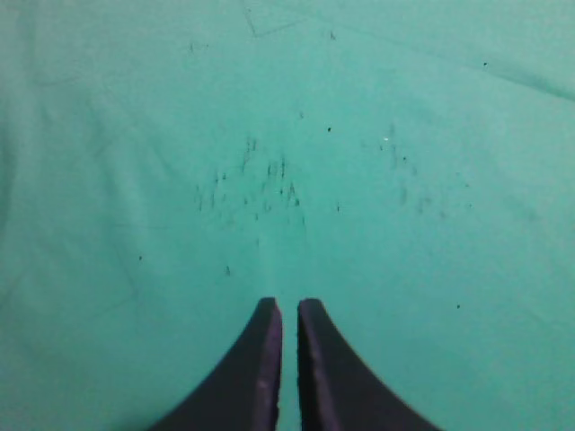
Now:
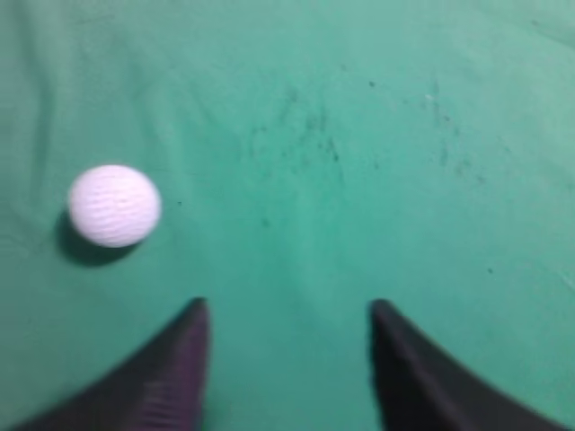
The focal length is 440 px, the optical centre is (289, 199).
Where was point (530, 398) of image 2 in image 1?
out of view
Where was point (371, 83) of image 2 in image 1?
[329, 129]
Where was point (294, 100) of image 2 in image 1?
[253, 148]
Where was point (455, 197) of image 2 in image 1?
[418, 236]
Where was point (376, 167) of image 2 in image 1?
[338, 209]
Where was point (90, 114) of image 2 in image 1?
[52, 173]
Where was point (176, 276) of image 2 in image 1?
[139, 333]
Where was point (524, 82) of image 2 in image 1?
[476, 119]
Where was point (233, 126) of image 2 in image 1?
[194, 176]
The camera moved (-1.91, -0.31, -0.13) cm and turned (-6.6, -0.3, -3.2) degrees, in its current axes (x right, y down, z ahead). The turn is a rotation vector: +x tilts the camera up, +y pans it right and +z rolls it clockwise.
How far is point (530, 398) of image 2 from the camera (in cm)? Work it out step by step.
Match in image 1: out of view, so can't triangulate
Depth by eye ≈ 23.0 cm
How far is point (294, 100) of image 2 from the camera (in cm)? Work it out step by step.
Match in image 1: (253, 148)
Lens distortion: small
Corrected for the turn = (253, 148) rotated by (6.6, 0.3, 3.2) degrees = (259, 94)
Shift in x = 259 - 294 = -35 px
Pixels from centre = 259 - 289 = -30 px
Depth = (focal length * move right - pixels from centre * move ahead) / shift = (440 * (-1.91) - (-30) * (-0.13)) / (-35) = (-840.4 - 3.9) / (-35) = -844.3 / (-35) = 24.1 cm
